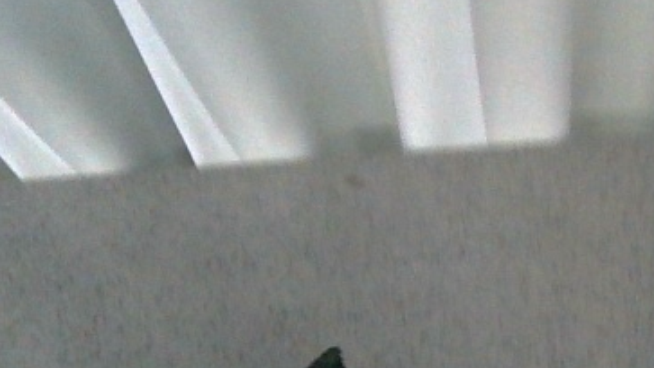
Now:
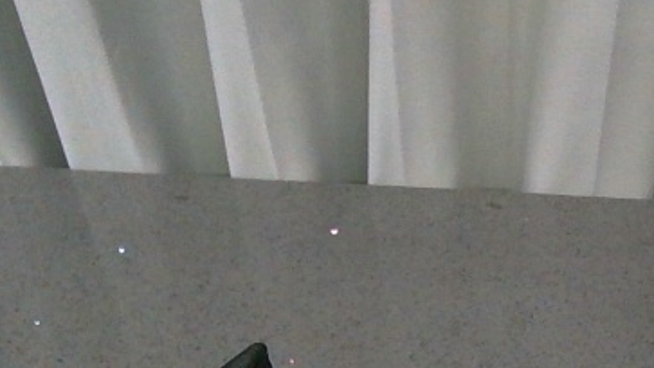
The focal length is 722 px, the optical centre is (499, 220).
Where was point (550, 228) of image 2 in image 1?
[431, 209]
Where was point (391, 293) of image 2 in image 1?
[213, 365]
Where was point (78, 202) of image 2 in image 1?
out of view
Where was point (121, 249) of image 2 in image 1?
out of view
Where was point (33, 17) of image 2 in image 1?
out of view
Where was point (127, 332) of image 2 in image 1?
out of view
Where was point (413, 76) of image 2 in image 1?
[191, 38]
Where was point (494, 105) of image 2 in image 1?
[329, 47]
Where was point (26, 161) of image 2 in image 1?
out of view
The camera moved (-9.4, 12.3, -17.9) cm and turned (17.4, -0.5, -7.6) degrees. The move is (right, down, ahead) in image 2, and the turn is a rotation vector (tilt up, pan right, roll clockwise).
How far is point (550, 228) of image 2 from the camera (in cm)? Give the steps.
In image 1: (431, 209)
Lens distortion: small
With the camera's turn undone = (431, 209) rotated by (-17.4, 0.5, 7.6) degrees = (422, 424)
Shift in y = 424 - 228 = 196 px
Pixels from centre = 424 - 220 = 204 px
Depth = (focal length × move down - pixels from centre × move ahead) / shift = (722 × 12.3 - 204 × (-17.9)) / 196 = (8880.6 - (-3651.6)) / 196 = 12532.2 / 196 = 63.9 cm
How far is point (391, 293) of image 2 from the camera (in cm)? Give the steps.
In image 1: (213, 365)
Lens distortion: small
With the camera's turn undone = (213, 365) rotated by (-17.4, 0.5, 7.6) degrees = (156, 569)
Shift in y = 569 - 293 = 276 px
Pixels from centre = 569 - 220 = 349 px
Depth = (focal length × move down - pixels from centre × move ahead) / shift = (722 × 12.3 - 349 × (-17.9)) / 276 = (8880.6 - (-6247.1)) / 276 = 15127.7 / 276 = 54.8 cm
